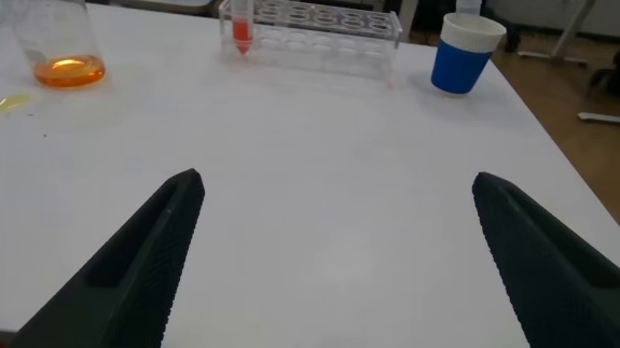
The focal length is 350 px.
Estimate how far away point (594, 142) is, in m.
1.872
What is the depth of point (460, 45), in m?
0.436
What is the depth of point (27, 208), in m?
0.281
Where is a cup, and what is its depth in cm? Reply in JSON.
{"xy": [471, 36], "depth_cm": 42.3}
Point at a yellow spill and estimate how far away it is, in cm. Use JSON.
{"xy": [14, 100], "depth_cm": 38.4}
